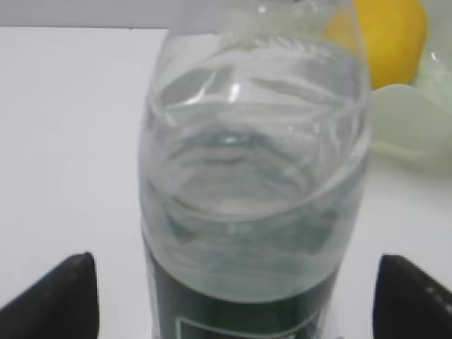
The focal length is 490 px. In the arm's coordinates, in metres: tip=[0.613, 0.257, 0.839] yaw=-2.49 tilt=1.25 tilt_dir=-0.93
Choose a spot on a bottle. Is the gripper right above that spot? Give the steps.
Bottle: at (255, 235)
Spot straight below the gripper: (234, 303)
Gap right in the picture ~ 0.003 m
Gap up in the picture ~ 0.006 m
Picture right, in the arm's axes = (cos(yaw), sin(yaw)) = (cos(-2.49), sin(-2.49)) = (-0.795, -0.606)
Picture up, in the arm's axes = (-sin(yaw), cos(yaw)) = (0.606, -0.795)
Move = gap right * picture right + gap up * picture up = 0.003 * (-0.795, -0.606) + 0.006 * (0.606, -0.795) = (0.001, -0.007) m
New position = tip + move = (0.613, 0.257) + (0.001, -0.007) = (0.614, 0.250) m
Length of the move = sqrt(0.001**2 + (-0.007)**2) = 0.007 m
Lined up (within 0.02 m)? 0.007 < 0.02, so yes
